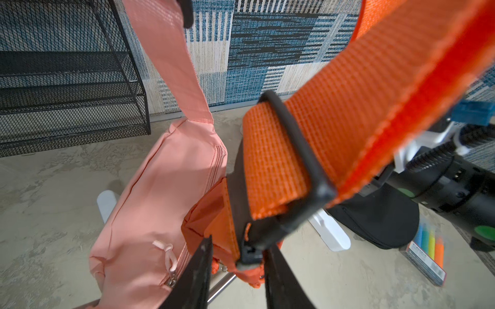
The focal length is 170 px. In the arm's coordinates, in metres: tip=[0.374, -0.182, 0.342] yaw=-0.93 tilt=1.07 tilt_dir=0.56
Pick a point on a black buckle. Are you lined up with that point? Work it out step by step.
Black buckle: at (263, 232)
Spot straight below the gripper: (215, 268)
Gap right in the picture ≈ 0.003 m
Gap up in the picture ≈ 0.000 m
Picture right, in the arm's axes = (cos(yaw), sin(yaw)) = (cos(-0.93), sin(-0.93)) = (0.598, -0.802)
Picture up, in the arm's axes = (-sin(yaw), cos(yaw)) = (0.802, 0.598)
Move = gap right · picture right + gap up · picture up = 0.003 · (0.598, -0.802) + 0.000 · (0.802, 0.598) = (0.002, -0.002) m
Target = tip + move = (0.374, -0.182) + (0.002, -0.002) = (0.376, -0.184) m
Length of the move = √(0.002² + (-0.002)²) = 0.003 m
Lined up (within 0.02 m)? 0.003 < 0.02, so yes
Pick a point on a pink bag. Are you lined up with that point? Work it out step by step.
Pink bag: at (140, 255)
Spot straight below the gripper: (215, 268)
Gap right in the picture ≈ -0.105 m
Gap up in the picture ≈ 0.008 m
Picture right, in the arm's axes = (cos(yaw), sin(yaw)) = (cos(-0.93), sin(-0.93)) = (0.598, -0.802)
Picture up, in the arm's axes = (-sin(yaw), cos(yaw)) = (0.802, 0.598)
Move = gap right · picture right + gap up · picture up = -0.105 · (0.598, -0.802) + 0.008 · (0.802, 0.598) = (-0.056, 0.089) m
Target = tip + move = (0.374, -0.182) + (-0.056, 0.089) = (0.318, -0.093) m
Length of the move = √((-0.056)² + 0.089²) = 0.105 m
Lined up (within 0.02 m)? 0.105 ≥ 0.02, so no
